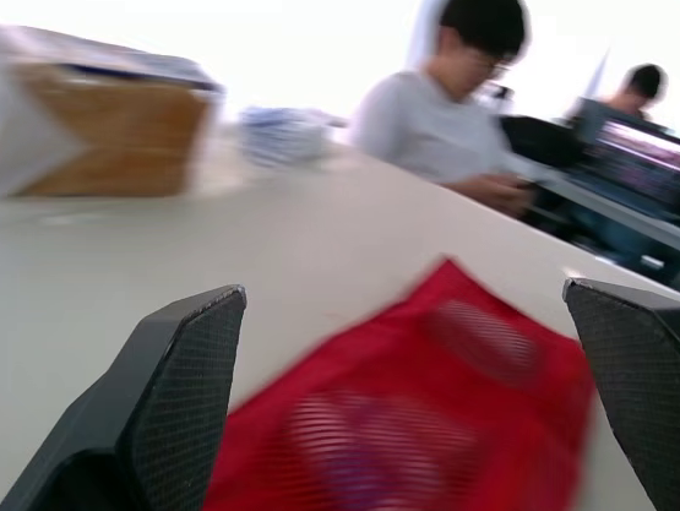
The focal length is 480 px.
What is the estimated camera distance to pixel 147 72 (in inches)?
17.52

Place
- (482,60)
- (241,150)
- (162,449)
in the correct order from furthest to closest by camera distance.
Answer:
(482,60) → (241,150) → (162,449)

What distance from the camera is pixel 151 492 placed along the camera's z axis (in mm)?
61

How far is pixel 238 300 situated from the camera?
0.10 m

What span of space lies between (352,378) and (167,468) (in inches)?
9.11

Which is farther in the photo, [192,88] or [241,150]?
[241,150]

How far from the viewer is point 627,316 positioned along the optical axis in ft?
0.26

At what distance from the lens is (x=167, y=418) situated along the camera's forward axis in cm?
6.6

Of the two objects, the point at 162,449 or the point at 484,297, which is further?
the point at 484,297

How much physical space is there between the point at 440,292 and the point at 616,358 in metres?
0.34

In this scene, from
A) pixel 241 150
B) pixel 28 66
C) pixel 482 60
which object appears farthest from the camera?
pixel 482 60

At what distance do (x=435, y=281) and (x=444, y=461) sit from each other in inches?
8.49

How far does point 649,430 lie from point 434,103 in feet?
3.56

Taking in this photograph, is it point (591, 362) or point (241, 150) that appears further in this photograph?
point (241, 150)

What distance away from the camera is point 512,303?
18.00 inches

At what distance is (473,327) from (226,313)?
320 millimetres

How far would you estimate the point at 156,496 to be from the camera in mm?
62

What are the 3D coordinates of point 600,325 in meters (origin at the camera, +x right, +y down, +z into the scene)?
(0.049, 0.013, 0.088)

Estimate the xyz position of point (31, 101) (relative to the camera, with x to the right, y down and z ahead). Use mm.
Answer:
(-246, -123, 392)

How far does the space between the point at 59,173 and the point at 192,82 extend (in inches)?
5.80

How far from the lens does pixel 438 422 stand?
0.27 meters

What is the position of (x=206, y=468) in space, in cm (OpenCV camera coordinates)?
(-2.2, 3.5, 8.0)

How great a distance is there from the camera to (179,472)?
0.226ft
